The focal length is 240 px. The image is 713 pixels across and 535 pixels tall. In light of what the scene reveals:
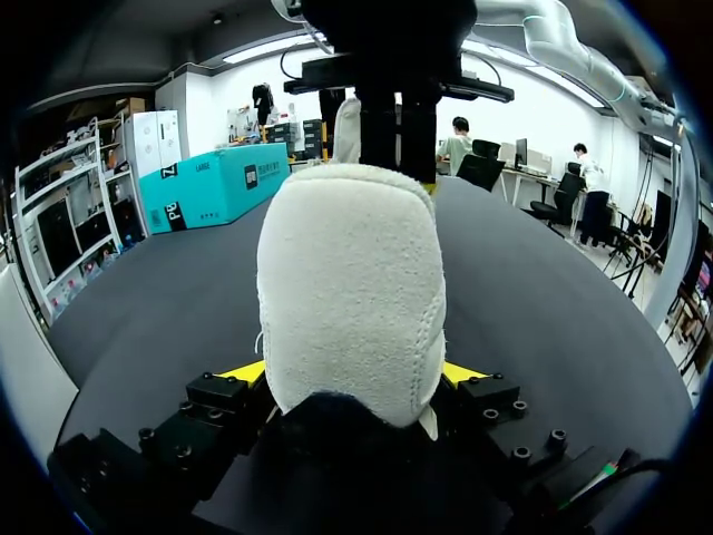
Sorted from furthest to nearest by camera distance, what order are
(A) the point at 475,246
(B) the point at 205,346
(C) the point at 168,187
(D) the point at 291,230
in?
(C) the point at 168,187, (A) the point at 475,246, (B) the point at 205,346, (D) the point at 291,230

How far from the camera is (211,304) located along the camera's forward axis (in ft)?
0.668

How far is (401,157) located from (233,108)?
3.895 metres

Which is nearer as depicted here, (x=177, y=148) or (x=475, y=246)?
(x=475, y=246)

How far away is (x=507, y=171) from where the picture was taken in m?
2.312

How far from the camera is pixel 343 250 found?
0.206 feet

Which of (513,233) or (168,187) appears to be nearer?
(513,233)

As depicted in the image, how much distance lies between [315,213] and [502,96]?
13.6 cm

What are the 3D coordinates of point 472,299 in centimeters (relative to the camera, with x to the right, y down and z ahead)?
(11.2, 2.4, 20.1)

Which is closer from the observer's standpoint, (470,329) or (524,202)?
(470,329)

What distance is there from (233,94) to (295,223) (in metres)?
4.026

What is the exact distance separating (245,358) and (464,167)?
222.0 cm

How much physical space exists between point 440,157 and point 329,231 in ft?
9.006

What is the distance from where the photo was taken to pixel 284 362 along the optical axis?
69 millimetres

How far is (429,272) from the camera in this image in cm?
6.4

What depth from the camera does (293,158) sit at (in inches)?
101.17

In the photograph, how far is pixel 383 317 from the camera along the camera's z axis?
0.210 feet

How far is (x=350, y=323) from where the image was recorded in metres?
0.064

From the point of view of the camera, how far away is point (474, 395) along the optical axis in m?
0.065

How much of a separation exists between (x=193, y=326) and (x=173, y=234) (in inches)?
15.06

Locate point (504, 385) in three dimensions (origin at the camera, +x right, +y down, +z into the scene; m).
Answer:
(0.056, 0.042, 0.067)

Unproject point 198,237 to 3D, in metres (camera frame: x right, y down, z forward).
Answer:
(-0.298, -0.068, 0.377)

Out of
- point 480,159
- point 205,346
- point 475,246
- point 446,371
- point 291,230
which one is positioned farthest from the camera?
point 480,159
